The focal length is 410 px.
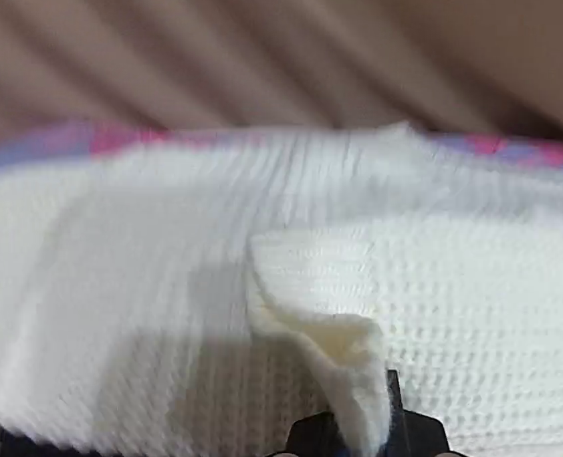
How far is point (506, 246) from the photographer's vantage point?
0.460ft

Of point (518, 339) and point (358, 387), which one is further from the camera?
point (518, 339)

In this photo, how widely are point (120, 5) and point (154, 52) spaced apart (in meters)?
0.037

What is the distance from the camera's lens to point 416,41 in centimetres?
19.2

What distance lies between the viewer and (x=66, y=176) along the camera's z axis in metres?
0.235

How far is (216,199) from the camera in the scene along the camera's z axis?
0.674 ft

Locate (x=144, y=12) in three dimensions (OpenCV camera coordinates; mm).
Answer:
(-80, -119, 196)

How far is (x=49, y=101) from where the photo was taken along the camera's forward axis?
242mm

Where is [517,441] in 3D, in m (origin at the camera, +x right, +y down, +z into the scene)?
(0.069, 0.064, 0.097)

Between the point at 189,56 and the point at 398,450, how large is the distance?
219 mm

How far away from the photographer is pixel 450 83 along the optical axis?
0.211m

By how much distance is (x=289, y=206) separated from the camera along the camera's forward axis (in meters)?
0.196

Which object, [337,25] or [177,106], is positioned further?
[177,106]

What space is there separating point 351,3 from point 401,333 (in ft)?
0.508

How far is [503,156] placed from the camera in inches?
8.51

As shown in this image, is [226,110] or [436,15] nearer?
[436,15]

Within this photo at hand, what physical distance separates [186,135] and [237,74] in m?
0.053

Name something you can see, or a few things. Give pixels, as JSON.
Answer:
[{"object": "white knit sweater", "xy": [114, 272]}]
